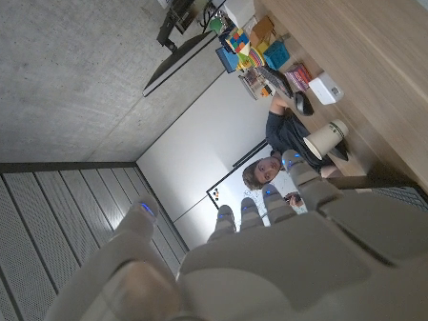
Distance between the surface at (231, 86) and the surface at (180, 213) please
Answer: 145 cm.
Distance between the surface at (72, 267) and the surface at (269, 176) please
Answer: 148 cm.
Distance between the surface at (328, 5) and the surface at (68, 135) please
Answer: 173 cm.
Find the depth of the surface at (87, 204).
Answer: 166 cm.
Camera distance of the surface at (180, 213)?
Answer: 249 cm.
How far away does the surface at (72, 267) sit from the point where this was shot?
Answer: 127 cm.
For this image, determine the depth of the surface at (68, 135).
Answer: 152 cm.
